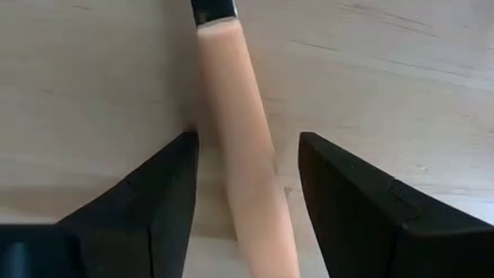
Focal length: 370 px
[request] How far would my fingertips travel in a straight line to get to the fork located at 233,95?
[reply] 2.2 centimeters
